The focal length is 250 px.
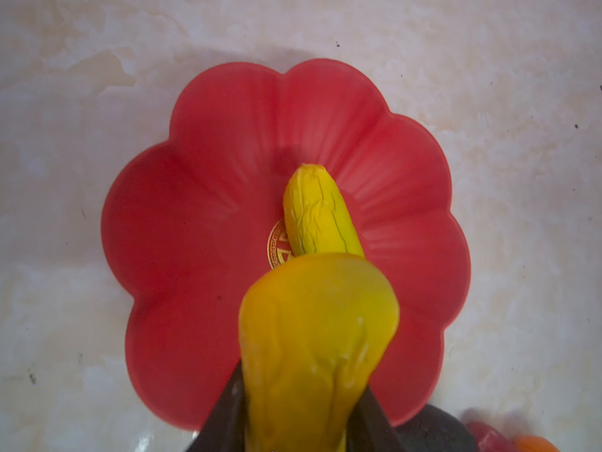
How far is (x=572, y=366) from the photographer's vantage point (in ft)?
1.003

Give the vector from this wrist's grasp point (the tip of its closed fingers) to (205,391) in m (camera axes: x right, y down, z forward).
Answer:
(-0.055, 0.042, 0.057)

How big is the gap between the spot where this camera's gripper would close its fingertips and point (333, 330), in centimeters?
4.2

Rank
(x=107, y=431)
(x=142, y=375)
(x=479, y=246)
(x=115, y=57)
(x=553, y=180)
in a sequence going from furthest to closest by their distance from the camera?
1. (x=553, y=180)
2. (x=479, y=246)
3. (x=115, y=57)
4. (x=107, y=431)
5. (x=142, y=375)

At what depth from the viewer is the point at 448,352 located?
10.02 inches

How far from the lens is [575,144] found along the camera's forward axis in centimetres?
34.9

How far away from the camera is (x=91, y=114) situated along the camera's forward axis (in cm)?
18.1

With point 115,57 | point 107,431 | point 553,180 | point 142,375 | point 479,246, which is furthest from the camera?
point 553,180

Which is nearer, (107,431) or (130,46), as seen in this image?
(107,431)

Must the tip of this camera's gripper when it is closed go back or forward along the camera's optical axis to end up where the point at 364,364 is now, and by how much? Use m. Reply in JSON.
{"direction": "back", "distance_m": 0.029}

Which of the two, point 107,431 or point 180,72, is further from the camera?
point 180,72

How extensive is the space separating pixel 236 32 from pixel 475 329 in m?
0.356

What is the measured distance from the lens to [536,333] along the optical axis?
0.293 metres

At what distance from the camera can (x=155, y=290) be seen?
14.6 centimetres

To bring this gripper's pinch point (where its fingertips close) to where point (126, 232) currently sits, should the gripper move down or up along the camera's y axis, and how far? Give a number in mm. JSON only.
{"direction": "up", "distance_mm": 47}

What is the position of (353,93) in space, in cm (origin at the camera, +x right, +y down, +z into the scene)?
(4.0, -9.5, 19.4)

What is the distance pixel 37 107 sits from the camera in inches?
6.75

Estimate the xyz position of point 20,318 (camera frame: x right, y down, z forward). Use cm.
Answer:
(-18.1, 5.6, 15.8)

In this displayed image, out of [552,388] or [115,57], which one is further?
[552,388]

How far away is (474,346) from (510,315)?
60 millimetres

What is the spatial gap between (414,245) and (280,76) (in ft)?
0.541

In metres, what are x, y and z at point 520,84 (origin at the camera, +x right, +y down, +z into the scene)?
(0.280, -0.168, 0.328)

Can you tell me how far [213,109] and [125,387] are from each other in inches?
7.34

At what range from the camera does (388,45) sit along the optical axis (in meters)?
0.270

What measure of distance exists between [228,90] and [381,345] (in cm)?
16.4

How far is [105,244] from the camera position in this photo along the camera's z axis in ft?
0.435

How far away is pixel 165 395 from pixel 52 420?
0.092m
